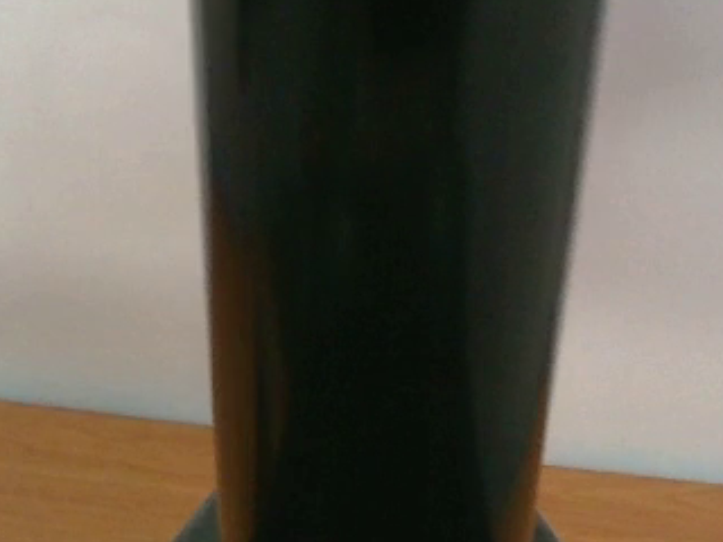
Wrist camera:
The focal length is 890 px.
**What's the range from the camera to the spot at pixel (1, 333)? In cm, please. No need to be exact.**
Maybe 57 centimetres.

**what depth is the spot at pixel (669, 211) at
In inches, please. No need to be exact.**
It's 19 inches away.

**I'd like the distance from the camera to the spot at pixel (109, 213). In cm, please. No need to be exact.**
It's 51 centimetres away.

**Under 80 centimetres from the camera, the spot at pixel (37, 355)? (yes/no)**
yes

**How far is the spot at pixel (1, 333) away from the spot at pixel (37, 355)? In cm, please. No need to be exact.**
It's about 3 centimetres.

